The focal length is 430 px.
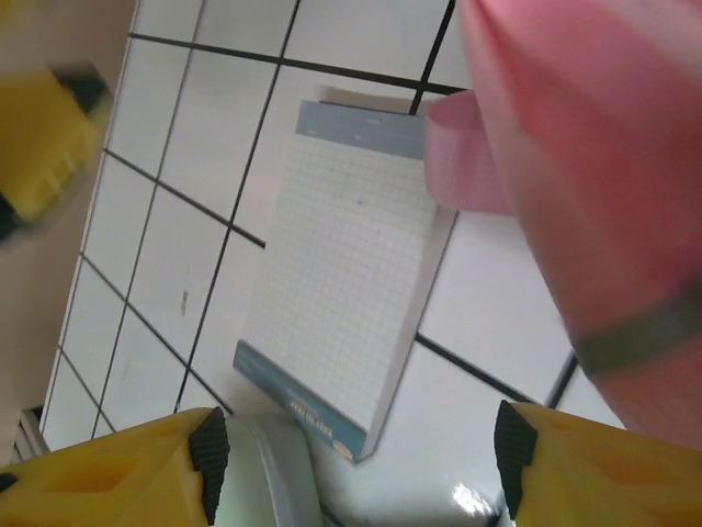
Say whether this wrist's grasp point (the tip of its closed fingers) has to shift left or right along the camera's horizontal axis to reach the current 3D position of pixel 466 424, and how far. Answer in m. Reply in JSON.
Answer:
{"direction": "right", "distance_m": 0.043}

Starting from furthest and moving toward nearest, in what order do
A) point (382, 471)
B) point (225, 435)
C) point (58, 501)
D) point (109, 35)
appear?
point (109, 35) → point (382, 471) → point (225, 435) → point (58, 501)

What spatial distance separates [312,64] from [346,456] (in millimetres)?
197

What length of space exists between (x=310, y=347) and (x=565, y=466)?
6.07 inches

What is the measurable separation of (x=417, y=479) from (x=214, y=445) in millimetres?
120

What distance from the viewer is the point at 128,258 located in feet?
1.136

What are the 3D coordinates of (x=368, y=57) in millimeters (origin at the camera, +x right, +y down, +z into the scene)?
(8, -101, 208)

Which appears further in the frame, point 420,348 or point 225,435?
point 420,348

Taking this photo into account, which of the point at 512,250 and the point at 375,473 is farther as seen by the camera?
the point at 375,473

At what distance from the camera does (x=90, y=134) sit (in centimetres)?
17.9

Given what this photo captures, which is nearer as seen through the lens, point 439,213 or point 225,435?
point 225,435

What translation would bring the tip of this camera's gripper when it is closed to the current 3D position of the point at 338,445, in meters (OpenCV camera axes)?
(-0.008, 0.044, 0.099)

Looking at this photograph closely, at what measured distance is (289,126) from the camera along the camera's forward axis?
238mm

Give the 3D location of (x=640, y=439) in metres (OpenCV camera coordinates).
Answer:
(0.048, 0.028, 0.071)

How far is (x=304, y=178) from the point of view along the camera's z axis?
0.215 metres

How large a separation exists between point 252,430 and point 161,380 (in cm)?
14.3

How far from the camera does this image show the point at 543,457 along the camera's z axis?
0.232ft

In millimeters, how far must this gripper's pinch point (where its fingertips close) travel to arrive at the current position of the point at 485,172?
85

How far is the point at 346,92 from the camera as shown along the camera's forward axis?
21.5 cm

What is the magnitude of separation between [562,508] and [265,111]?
241mm

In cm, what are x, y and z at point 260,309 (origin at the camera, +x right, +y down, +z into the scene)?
(-4.8, 2.2, 23.1)

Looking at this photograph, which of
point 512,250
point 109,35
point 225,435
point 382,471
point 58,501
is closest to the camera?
point 58,501

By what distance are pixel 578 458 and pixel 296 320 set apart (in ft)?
0.534

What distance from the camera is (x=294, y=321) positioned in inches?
8.55

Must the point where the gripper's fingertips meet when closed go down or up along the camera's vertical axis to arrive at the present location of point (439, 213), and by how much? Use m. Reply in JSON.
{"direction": "up", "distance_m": 0.056}

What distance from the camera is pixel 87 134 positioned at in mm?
177

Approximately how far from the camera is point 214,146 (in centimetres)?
28.1
